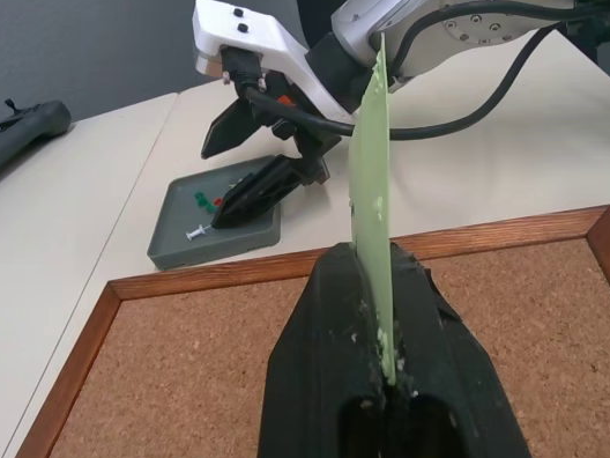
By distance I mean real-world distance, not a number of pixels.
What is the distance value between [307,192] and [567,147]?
17.6cm

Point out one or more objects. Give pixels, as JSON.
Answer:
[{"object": "green note", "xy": [371, 192]}]

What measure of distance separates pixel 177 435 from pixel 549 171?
25.2cm

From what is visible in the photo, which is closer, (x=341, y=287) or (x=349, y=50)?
(x=341, y=287)

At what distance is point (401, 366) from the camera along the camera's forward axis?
0.198ft

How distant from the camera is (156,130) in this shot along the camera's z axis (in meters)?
0.53

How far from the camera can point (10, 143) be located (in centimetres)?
55.7

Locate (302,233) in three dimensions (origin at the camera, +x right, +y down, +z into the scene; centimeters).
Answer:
(-0.2, 0.3, 30.0)

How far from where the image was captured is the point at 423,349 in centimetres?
6.2

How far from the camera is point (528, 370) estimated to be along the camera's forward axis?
0.18 metres

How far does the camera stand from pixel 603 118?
0.29 meters

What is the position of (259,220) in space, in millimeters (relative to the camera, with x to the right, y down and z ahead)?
(-31, -6, 316)

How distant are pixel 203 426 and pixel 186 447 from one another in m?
0.01

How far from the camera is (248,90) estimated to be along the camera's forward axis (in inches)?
9.18

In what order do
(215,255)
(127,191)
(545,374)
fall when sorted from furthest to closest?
(127,191) > (215,255) > (545,374)

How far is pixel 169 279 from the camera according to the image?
28.7 cm

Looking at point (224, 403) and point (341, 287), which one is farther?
point (224, 403)

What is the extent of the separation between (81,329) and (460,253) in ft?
0.79
